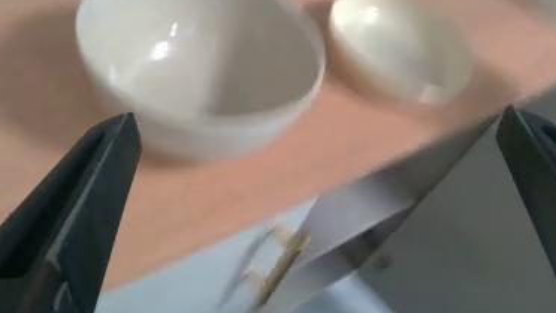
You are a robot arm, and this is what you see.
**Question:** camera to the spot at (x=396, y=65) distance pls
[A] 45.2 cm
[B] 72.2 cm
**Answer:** [A] 45.2 cm

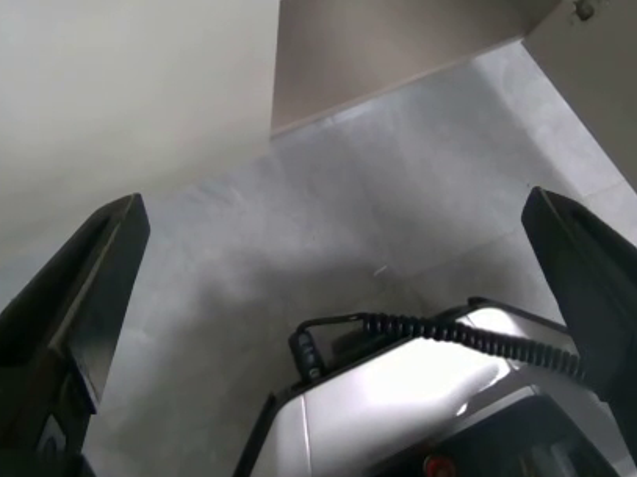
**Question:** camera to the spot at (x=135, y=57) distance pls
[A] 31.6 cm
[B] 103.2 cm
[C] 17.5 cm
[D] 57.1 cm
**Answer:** [A] 31.6 cm

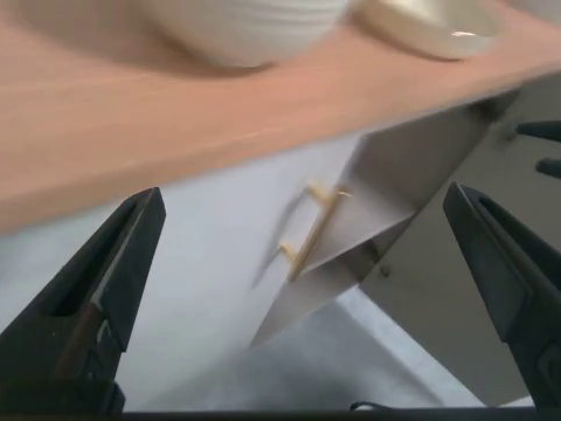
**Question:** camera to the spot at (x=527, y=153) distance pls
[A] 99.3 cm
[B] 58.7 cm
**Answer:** [B] 58.7 cm

